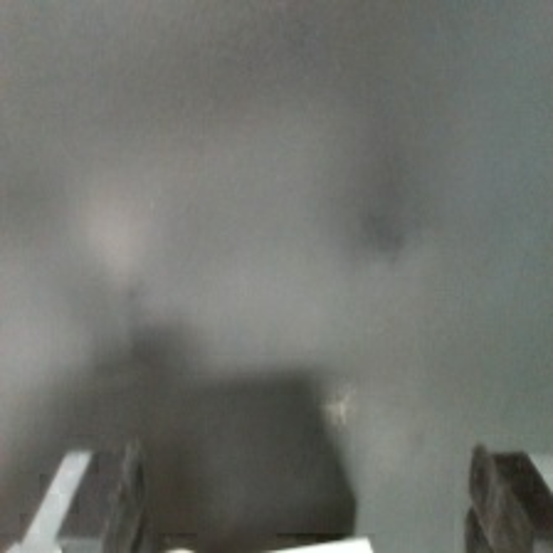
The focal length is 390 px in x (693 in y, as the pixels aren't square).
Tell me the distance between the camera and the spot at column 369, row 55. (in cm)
Approx. 9.1 cm.

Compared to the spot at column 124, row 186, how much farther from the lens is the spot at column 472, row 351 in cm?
Approx. 3.1 cm.

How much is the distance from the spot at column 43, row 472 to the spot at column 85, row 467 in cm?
Approx. 2.9 cm.

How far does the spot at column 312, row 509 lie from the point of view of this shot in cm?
Approx. 11.7 cm.

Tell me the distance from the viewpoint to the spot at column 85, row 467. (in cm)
Approx. 7.6 cm.

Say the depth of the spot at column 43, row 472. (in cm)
Approx. 9.6 cm.

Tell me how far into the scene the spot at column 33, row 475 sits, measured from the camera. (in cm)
Approx. 9.6 cm.

